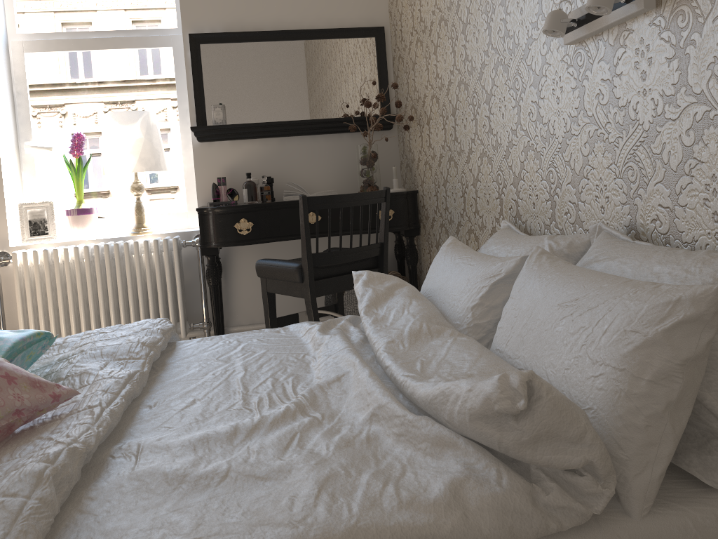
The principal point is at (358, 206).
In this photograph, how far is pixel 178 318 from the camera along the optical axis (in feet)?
10.9

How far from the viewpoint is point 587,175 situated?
1542 millimetres

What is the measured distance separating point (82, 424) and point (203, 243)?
202 centimetres

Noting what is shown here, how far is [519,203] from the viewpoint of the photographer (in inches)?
77.1

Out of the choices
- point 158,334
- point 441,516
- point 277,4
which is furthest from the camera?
point 277,4

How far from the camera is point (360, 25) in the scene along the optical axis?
135 inches

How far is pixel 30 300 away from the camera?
9.97 ft

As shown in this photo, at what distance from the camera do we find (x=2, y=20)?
332 cm

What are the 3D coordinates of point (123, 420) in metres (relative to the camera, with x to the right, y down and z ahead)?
(-0.45, 0.40, 1.17)

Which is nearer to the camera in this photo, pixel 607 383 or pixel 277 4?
pixel 607 383

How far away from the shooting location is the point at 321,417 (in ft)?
3.55

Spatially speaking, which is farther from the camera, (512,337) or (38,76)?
(38,76)

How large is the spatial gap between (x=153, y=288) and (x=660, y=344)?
9.06 ft

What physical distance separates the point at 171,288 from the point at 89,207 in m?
0.76

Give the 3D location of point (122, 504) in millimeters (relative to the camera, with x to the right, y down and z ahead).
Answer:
(-322, 404, 843)

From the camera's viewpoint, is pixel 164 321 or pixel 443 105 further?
pixel 443 105

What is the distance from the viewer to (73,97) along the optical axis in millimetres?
3432

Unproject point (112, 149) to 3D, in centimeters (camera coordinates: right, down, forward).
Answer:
(-127, -30, 319)

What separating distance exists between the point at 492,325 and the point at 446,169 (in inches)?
51.6

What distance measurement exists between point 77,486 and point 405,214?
7.63 ft

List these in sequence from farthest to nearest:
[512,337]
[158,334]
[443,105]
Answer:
[443,105] > [158,334] > [512,337]

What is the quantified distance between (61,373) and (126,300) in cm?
193

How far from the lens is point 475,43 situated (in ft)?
7.26
